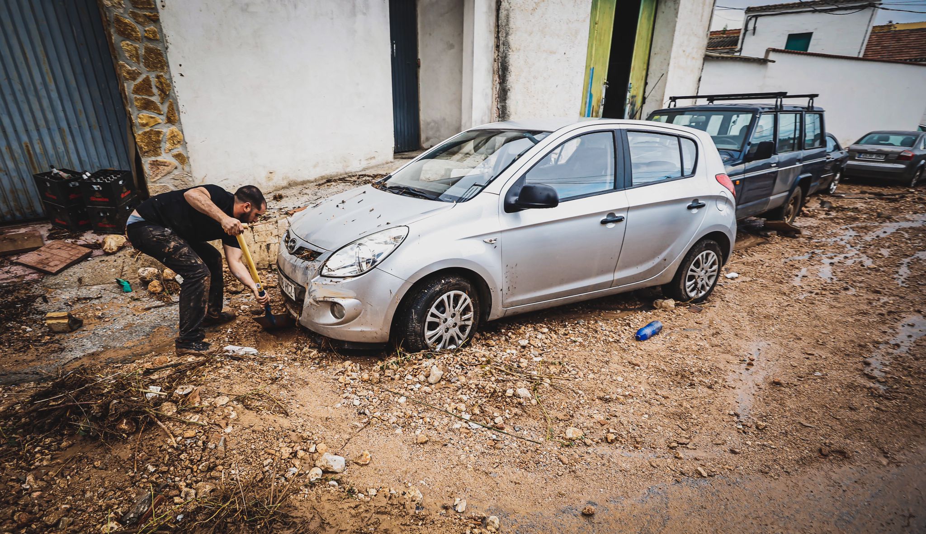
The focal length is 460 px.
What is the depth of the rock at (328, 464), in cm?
242.4
